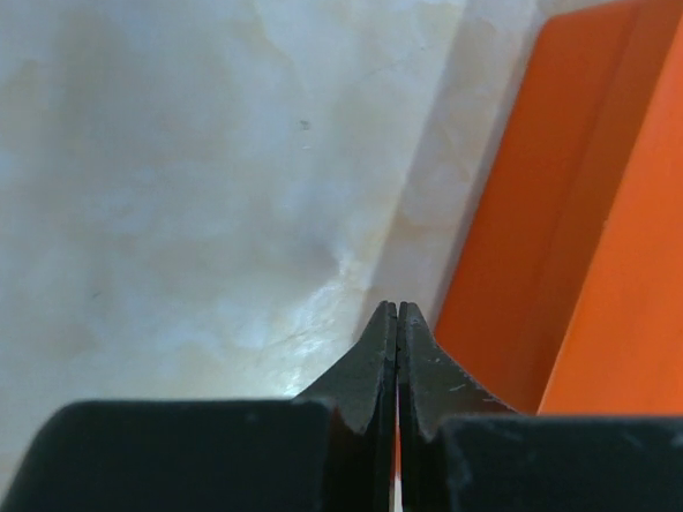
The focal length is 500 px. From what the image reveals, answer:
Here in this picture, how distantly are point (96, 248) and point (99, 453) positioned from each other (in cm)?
12.6

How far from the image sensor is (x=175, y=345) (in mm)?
161

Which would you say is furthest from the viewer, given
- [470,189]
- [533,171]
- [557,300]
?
[470,189]

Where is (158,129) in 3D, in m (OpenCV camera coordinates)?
(-0.051, -0.036, 0.146)

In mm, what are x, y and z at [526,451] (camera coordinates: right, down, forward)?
(12, 13, 31)

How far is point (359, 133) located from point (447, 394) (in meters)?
0.11

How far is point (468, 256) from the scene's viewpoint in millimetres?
185

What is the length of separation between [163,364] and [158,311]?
0.68 inches

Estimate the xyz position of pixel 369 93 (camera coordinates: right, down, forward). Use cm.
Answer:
(1.0, -5.4, 16.5)

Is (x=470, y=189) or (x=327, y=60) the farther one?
(x=470, y=189)

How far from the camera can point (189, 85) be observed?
5.75 inches

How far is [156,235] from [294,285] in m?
0.04

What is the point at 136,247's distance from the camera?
0.494ft

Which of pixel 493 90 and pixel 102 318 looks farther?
pixel 493 90

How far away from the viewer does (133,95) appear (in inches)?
5.58

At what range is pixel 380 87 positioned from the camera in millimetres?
165

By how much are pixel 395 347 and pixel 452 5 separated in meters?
0.13

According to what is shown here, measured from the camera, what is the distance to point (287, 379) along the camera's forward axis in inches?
6.96

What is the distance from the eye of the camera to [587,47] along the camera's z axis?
15.4 cm

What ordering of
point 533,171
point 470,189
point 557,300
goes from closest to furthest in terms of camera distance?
point 557,300
point 533,171
point 470,189

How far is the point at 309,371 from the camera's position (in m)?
0.18

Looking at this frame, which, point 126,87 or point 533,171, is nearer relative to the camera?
point 126,87
